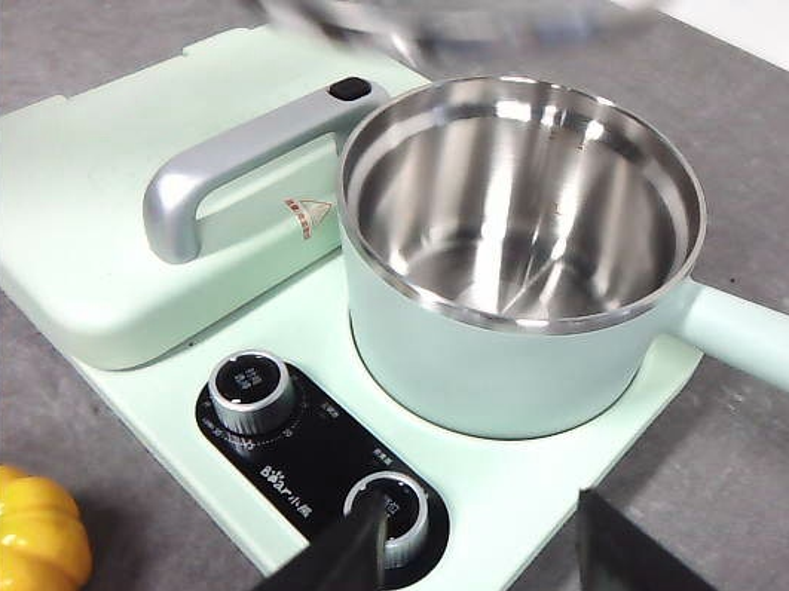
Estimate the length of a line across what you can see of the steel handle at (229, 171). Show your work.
Real size: about 12.8 cm
Edge pixels: (148, 235), (352, 77)
Apparent size = sqrt((352 - 148)^2 + (235 - 77)^2) = 258 px
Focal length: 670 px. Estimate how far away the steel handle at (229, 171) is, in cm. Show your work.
Depth = focal length * real size / apparent size = 670 * 12.8 / 258 = 33.2 cm
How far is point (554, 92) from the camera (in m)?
0.327
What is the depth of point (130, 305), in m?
0.293
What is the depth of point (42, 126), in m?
0.357
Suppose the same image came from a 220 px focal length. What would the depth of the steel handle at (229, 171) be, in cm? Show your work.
Depth = focal length * real size / apparent size = 220 * 12.8 / 258 = 10.9 cm
